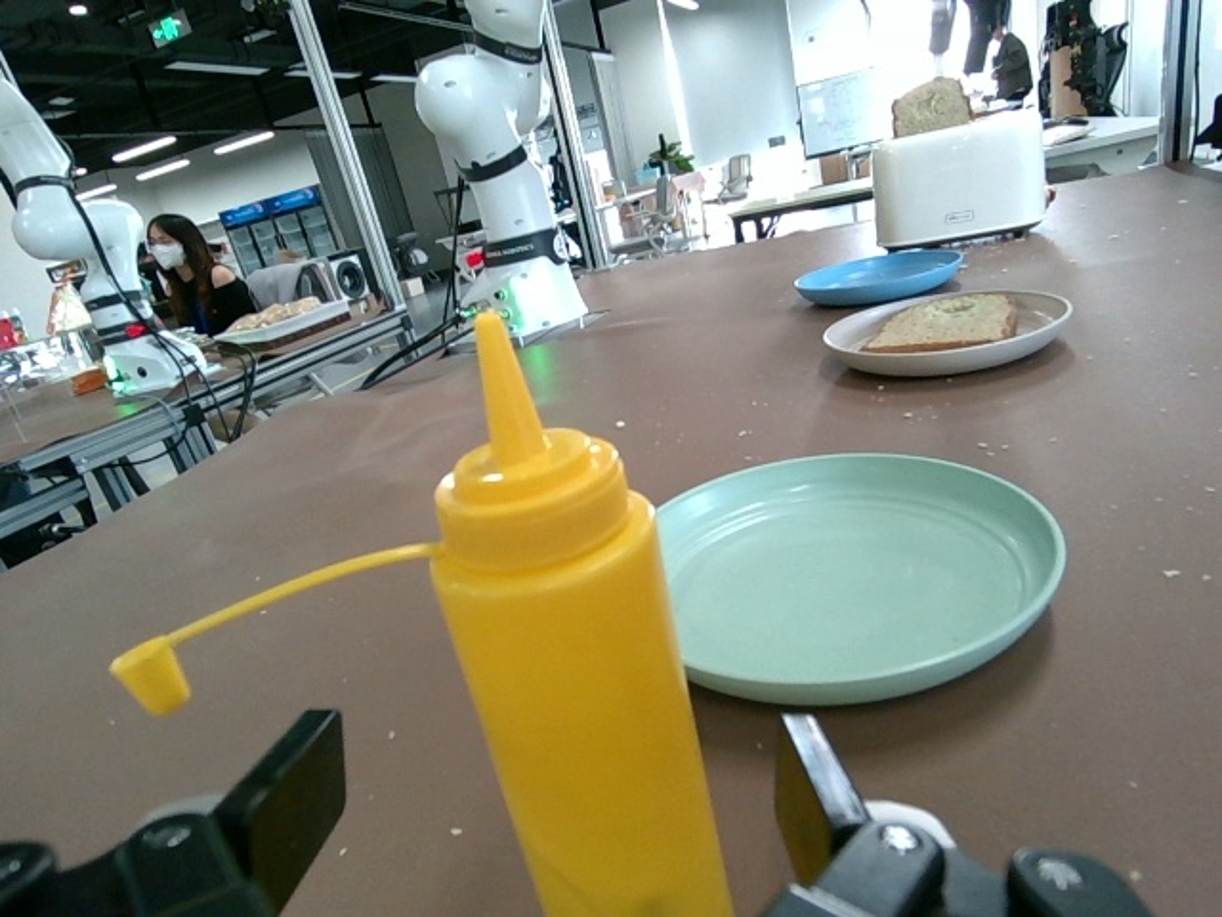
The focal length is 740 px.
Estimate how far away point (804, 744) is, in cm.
13.2
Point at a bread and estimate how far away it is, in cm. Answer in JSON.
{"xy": [951, 323], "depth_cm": 63.1}
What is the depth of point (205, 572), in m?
0.54
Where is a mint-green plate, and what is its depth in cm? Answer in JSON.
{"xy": [833, 577], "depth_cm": 34.8}
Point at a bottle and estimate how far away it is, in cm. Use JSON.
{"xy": [548, 581], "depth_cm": 13.2}
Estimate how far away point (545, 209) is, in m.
1.10
